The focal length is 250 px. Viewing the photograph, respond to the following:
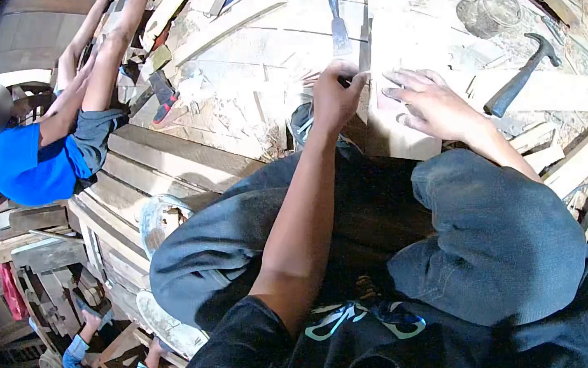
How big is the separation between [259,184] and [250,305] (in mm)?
226

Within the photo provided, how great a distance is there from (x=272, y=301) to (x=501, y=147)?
370mm

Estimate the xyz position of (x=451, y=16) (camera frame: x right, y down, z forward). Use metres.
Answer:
(0.367, -0.435, 0.438)

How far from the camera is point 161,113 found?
74.9 cm

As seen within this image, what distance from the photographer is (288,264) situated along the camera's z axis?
31.9cm

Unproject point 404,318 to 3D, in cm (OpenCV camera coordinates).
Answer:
(12.2, 15.7, 24.2)

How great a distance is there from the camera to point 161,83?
0.710 m

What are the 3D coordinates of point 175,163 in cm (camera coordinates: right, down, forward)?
(-33.4, -5.8, 64.9)

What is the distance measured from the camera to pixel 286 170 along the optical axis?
43.3cm

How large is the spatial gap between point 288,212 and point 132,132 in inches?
30.11

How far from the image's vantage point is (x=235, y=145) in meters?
0.708

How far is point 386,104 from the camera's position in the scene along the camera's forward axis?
40.7 centimetres

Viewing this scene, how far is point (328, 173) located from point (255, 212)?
0.405ft

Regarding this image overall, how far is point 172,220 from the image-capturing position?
53.2cm

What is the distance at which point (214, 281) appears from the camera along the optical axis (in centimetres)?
30.1

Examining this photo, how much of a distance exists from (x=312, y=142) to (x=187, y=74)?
22.74 inches

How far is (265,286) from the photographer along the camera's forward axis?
0.295 meters

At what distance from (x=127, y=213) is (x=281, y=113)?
0.701m
